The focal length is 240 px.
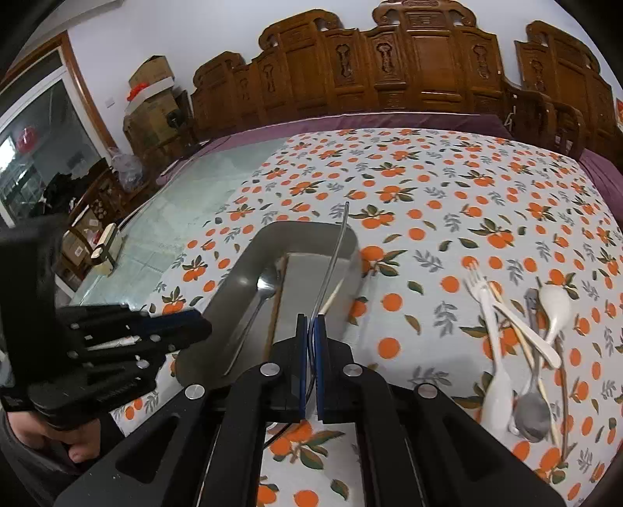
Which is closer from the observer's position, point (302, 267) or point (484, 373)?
point (484, 373)

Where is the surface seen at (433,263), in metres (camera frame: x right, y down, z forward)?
(0.138, 0.000, 0.244)

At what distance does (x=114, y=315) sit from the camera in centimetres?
14.0

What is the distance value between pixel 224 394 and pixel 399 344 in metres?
0.174

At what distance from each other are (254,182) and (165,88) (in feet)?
5.904

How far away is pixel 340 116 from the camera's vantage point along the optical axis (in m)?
1.063

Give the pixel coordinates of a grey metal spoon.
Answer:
(531,413)

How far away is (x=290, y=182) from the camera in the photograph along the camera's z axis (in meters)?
0.456

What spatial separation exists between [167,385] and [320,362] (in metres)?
0.256

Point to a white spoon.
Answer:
[555, 304]

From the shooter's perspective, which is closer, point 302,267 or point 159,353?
point 159,353

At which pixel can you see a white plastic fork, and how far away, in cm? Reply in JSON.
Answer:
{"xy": [486, 307], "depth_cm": 18.6}

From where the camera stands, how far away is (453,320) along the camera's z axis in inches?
7.72

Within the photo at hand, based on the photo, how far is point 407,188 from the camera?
0.343m

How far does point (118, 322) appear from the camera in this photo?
0.135 m

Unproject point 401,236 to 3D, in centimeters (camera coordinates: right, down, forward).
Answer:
(11.4, -3.3, 28.3)

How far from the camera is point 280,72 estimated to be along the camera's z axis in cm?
108.5

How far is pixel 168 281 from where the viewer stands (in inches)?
14.26

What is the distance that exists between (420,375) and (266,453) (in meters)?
0.153

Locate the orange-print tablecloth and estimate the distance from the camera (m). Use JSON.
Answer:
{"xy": [428, 176], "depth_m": 0.352}

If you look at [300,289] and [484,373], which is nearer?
[484,373]
